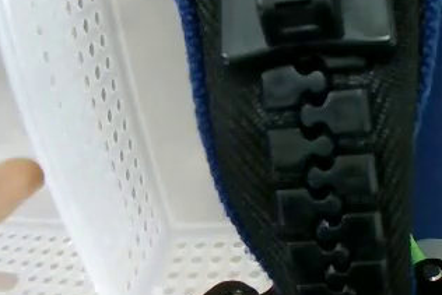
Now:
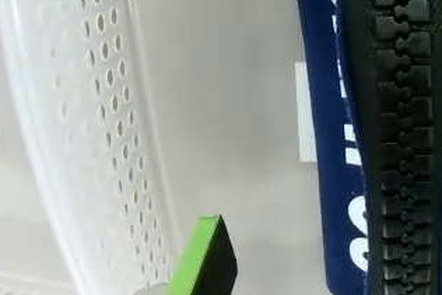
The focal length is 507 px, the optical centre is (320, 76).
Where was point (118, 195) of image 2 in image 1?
[91, 112]
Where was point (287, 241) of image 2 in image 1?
hidden
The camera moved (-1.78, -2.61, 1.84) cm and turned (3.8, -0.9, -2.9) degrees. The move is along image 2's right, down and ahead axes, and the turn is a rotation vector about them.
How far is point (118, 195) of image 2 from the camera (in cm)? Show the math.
Same point in image 1: (91, 112)
Lens distortion: too large to triangulate
Depth by eye ≈ 21.1 cm
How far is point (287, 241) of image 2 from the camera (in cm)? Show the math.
Same point in image 1: hidden, so can't triangulate
Depth by eye ≈ 25.8 cm
